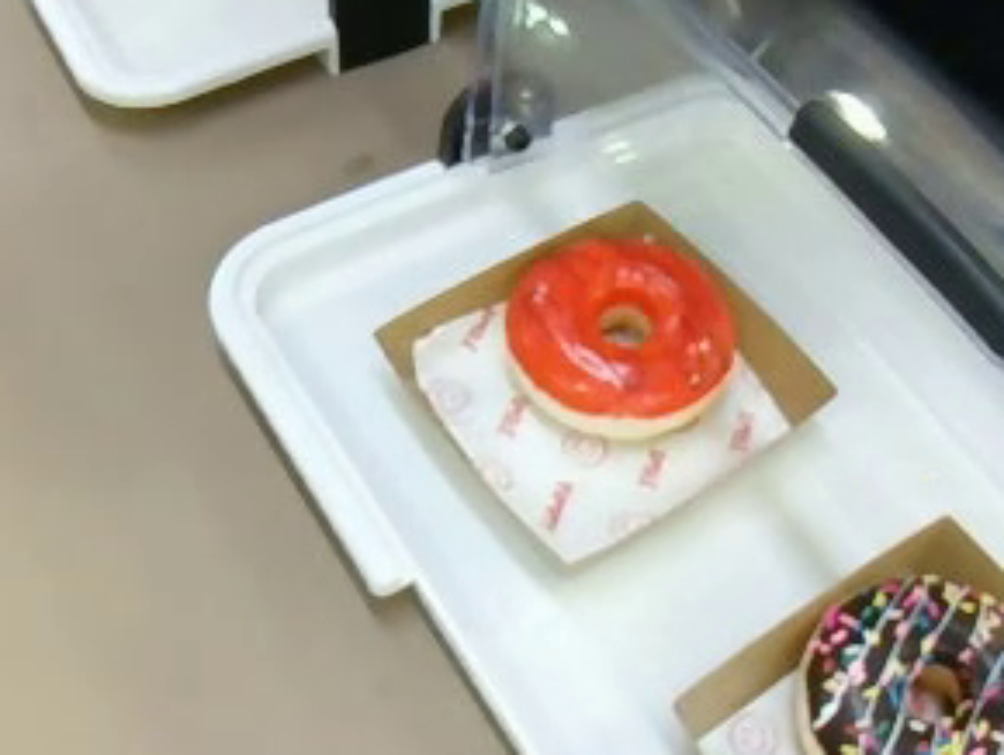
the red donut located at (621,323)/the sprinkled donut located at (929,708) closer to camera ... sprinkled donut
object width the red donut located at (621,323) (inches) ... 3.6
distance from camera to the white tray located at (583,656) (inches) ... 18.0
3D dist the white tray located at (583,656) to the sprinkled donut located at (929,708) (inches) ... 5.0
